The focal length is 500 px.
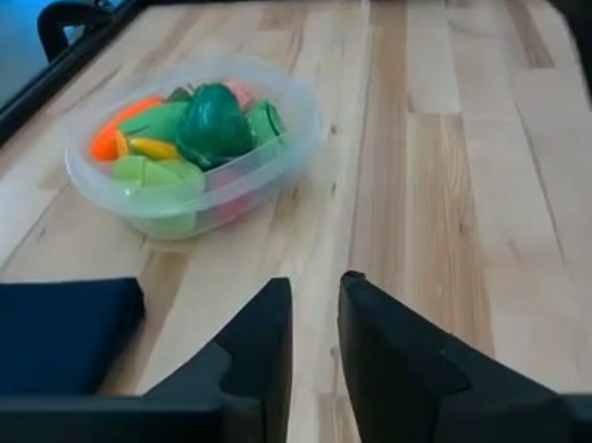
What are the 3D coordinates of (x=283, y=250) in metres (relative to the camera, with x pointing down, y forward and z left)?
(0.018, 0.317, 0.008)

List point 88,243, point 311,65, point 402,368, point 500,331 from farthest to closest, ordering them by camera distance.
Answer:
point 311,65 → point 88,243 → point 500,331 → point 402,368

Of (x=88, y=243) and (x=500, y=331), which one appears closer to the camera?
(x=500, y=331)

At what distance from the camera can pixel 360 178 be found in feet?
1.202

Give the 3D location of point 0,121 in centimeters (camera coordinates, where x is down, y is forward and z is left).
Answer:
(-9.4, 44.8, 27.7)

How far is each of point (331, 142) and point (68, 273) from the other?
0.218m

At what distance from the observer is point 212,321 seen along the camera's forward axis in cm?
28.0

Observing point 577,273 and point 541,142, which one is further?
point 541,142

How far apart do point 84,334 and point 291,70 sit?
0.346 meters

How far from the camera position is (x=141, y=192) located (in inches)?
11.82

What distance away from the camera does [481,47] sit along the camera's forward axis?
1.669 ft

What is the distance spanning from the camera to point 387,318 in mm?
84

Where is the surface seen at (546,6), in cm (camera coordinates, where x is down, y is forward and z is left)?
(-24.1, 57.1, -28.0)

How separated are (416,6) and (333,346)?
48.9 cm

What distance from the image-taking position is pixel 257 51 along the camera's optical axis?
54.6 cm

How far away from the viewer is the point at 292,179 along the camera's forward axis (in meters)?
0.368

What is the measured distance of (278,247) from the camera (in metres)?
0.319

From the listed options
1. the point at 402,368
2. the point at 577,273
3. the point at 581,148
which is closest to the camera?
the point at 402,368

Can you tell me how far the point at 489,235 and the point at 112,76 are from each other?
1.385ft

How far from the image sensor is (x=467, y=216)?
0.328 meters

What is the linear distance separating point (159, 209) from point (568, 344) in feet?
0.751

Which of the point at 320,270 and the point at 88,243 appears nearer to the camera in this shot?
the point at 320,270

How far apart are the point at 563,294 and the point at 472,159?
0.127m
